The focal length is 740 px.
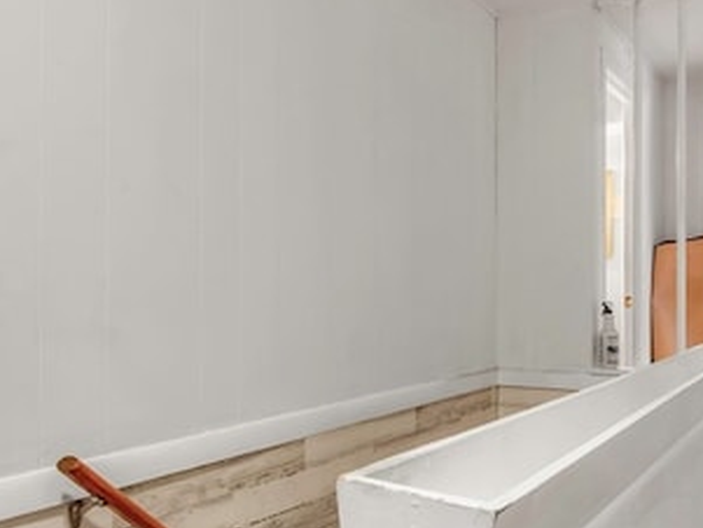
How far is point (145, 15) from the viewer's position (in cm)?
186

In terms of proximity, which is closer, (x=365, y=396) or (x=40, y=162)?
(x=40, y=162)

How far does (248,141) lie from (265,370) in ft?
2.03

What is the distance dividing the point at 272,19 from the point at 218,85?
0.98ft

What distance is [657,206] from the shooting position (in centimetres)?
437

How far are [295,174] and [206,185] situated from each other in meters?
0.33

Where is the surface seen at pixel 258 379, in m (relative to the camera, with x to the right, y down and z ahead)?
(-0.24, 0.31, 2.10)

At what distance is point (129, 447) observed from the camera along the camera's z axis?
1787mm

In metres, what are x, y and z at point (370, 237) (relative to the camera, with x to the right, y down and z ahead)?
(0.08, -0.09, 2.54)

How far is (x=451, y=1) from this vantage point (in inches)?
122

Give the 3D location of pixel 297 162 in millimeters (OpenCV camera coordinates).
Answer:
(-140, -294, 2249)

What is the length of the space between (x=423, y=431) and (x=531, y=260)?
1021 millimetres

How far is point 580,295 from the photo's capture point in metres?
3.24

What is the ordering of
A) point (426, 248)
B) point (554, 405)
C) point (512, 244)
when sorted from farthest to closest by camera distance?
1. point (512, 244)
2. point (426, 248)
3. point (554, 405)

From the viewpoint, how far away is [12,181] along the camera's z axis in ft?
5.29

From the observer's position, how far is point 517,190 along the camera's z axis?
11.1 feet

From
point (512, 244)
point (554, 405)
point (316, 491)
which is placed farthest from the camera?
point (512, 244)

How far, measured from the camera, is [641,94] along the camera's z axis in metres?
3.48

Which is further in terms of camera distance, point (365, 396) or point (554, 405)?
point (365, 396)

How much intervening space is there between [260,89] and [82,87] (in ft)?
1.70

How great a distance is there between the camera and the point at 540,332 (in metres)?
3.30

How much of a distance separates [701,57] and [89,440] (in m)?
3.73

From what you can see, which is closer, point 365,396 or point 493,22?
point 365,396
